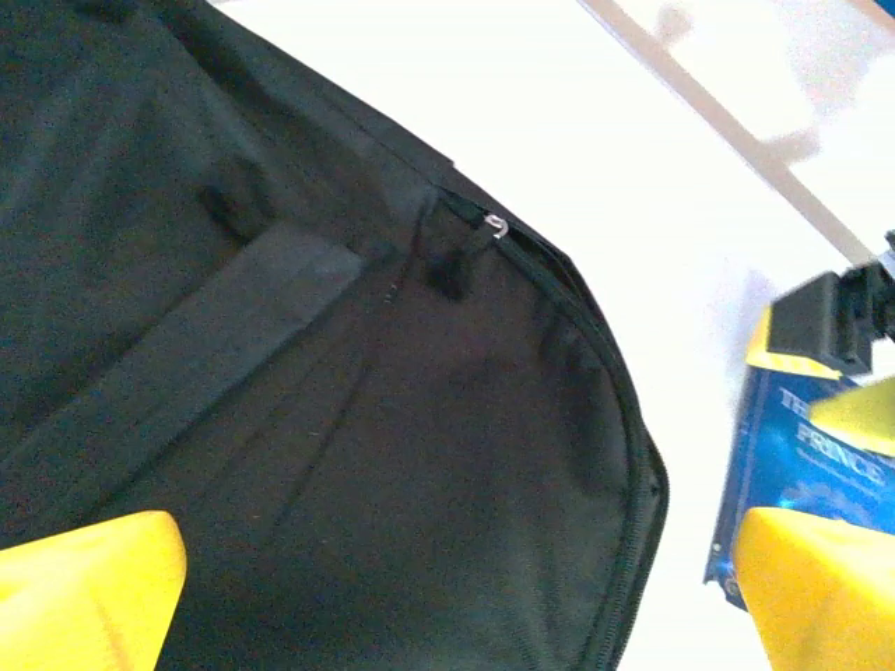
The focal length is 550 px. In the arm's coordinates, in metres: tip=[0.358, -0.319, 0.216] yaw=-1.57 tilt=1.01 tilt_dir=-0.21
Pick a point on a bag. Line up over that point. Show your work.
Bag: at (284, 336)
Spot straight below the gripper: (345, 603)
Error right in the image ≈ -0.038 m
Error up in the image ≈ 0.100 m
Image right, in the arm's axes = (cos(yaw), sin(yaw)) = (cos(-1.57), sin(-1.57)) = (0.001, -1.000)
Image up, in the arm's axes = (-sin(yaw), cos(yaw)) = (1.000, 0.001)
Move = error right * image right + error up * image up = -0.038 * (0.001, -1.000) + 0.100 * (1.000, 0.001) = (0.100, 0.038) m
Goal = tip + move = (0.358, -0.319) + (0.100, 0.038) = (0.458, -0.281) m
Distance to move = sqrt(0.100^2 + 0.038^2) = 0.107 m
Lined up to begin with (within 0.02 m)? 0.107 >= 0.02, so no
